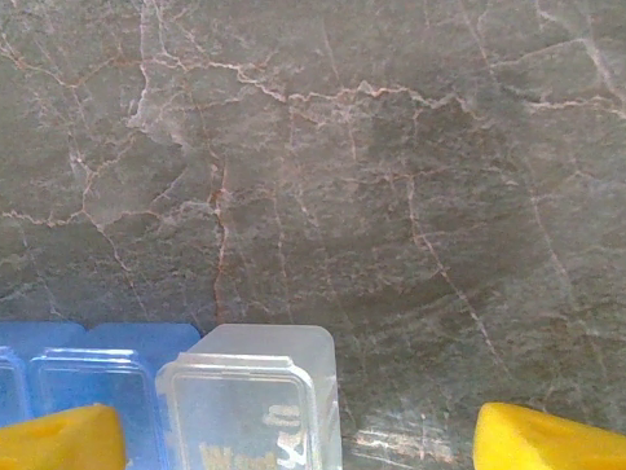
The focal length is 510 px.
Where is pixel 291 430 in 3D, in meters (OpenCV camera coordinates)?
(-0.004, 0.032, 0.084)

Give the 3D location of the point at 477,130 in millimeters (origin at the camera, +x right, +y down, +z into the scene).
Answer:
(29, -18, 89)

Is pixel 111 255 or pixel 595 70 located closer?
pixel 595 70

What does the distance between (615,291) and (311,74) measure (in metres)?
0.066

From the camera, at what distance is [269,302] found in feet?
0.342

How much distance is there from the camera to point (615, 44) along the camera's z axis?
0.082m

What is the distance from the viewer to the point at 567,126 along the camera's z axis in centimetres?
8.5

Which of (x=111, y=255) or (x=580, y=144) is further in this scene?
(x=111, y=255)

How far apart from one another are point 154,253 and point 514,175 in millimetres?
73

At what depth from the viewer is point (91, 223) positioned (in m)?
0.111

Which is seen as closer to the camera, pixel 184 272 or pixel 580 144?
pixel 580 144

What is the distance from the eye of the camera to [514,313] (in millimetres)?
93

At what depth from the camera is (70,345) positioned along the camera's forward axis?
0.096m

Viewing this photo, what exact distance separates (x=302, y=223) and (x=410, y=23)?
41 millimetres

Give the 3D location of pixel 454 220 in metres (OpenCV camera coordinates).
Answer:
(0.026, -0.003, 0.093)

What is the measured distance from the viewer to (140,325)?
4.31 inches

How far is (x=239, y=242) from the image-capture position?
0.339 feet

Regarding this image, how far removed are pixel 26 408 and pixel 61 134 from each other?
0.188 feet

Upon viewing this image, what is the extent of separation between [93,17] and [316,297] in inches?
2.87

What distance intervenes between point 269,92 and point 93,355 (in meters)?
0.059

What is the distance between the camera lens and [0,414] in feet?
0.318
